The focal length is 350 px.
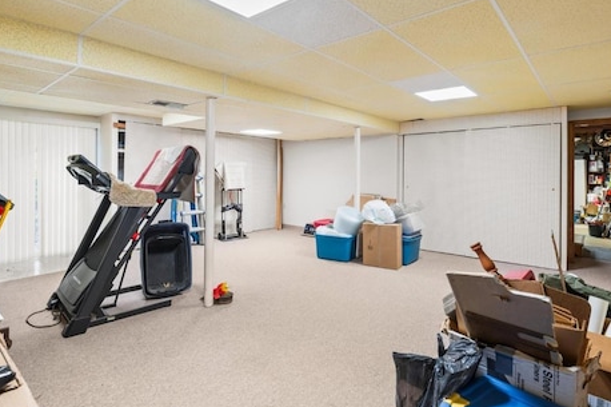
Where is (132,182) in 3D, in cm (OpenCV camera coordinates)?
(-281, -37, 565)

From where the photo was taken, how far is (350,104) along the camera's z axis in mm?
4712

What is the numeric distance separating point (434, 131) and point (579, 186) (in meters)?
7.44

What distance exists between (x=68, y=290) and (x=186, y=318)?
40.5 inches

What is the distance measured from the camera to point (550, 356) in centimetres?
121

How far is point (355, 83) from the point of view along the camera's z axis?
3.57m

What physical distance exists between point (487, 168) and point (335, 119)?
98.4 inches

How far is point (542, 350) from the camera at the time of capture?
1.22 metres

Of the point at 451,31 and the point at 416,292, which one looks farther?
the point at 416,292

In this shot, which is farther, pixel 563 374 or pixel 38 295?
pixel 38 295

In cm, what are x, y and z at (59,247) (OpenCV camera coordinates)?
(-376, 65, 538)

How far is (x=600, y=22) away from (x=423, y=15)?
3.61ft

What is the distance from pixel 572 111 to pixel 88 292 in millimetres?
6199

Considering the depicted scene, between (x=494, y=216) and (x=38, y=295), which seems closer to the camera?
(x=38, y=295)

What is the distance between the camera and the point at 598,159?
32.5ft

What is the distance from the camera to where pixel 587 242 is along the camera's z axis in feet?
23.2

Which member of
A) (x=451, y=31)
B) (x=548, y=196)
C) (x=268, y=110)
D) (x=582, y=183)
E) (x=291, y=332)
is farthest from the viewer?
(x=582, y=183)

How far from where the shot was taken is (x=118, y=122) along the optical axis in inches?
212

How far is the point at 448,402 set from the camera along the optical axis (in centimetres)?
113

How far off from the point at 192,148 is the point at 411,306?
2543mm

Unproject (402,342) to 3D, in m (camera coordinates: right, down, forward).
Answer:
(0.72, 1.02, 2.69)

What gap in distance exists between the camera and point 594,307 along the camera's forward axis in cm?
202

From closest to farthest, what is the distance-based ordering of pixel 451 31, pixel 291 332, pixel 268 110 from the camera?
pixel 451 31 → pixel 291 332 → pixel 268 110
